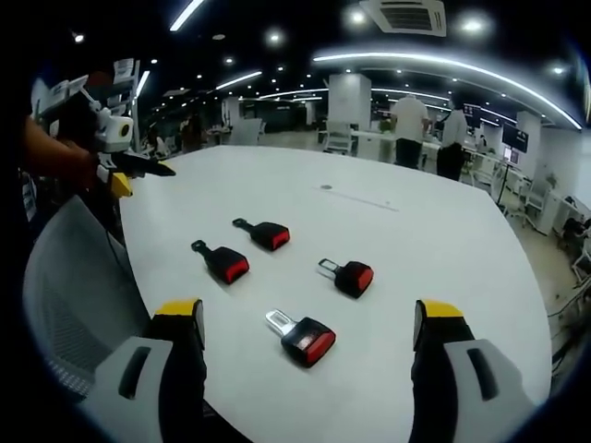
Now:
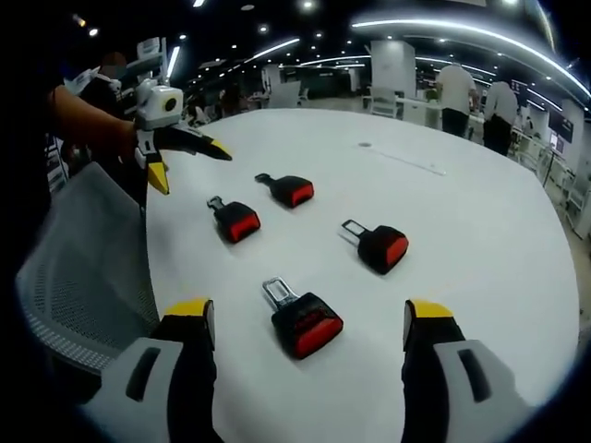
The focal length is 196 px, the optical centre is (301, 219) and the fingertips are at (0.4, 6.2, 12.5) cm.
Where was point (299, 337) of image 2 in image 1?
[305, 351]
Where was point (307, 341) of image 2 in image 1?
[312, 353]
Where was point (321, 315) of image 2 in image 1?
[319, 331]
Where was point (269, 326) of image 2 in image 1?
[279, 348]
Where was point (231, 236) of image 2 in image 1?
[226, 279]
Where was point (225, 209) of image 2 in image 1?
[214, 254]
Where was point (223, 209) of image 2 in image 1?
[213, 254]
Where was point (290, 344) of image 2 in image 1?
[299, 358]
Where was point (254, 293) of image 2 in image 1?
[259, 325]
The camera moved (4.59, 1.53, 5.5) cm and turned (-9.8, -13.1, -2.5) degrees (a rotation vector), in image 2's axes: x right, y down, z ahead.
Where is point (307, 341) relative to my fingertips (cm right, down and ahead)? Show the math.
In image 1: (312, 353)
Lens distortion: noticeable, but triangulation still works here
With the camera's turn undone = (312, 353) rotated by (9.8, 13.1, 2.5) degrees = (350, 313)
Disparity in x = 350 - 307 = 43 px
Pixels from centre = 350 - 301 = 49 px
Depth = (focal length * move right - pixels from centre * move ahead) / disparity = (196 * 4.59 - 49 * 5.5) / 43 = (899.64 - 269.5) / 43 = 630.14 / 43 = 14.7 cm
Right of the camera ≈ 0.5 cm
Down from the camera ≈ 10.6 cm
Offset = (right, down, depth) - fingertips = (0.5, 10.6, 14.7) - (0.4, 6.2, 12.5) = (0.1, 4.4, 2.2) cm
Would closing now pinch that exact spot? no
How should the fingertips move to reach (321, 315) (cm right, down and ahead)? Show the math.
In image 1: (319, 331)
Lens distortion: noticeable, but triangulation still works here
With the camera's turn undone = (319, 331) rotated by (9.8, 13.1, 2.5) degrees = (359, 295)
Disparity in x = 359 - 321 = 38 px
Pixels from centre = 359 - 301 = 58 px
Depth = (focal length * move right - pixels from centre * move ahead) / disparity = (196 * 4.59 - 58 * 5.5) / 38 = (899.64 - 319) / 38 = 580.64 / 38 = 15.3 cm
Right of the camera ≈ 1.7 cm
Down from the camera ≈ 8.2 cm
Offset = (right, down, depth) - fingertips = (1.7, 8.2, 15.3) - (0.4, 6.2, 12.5) = (1.3, 2.0, 2.8) cm
Would closing now pinch that exact spot? no
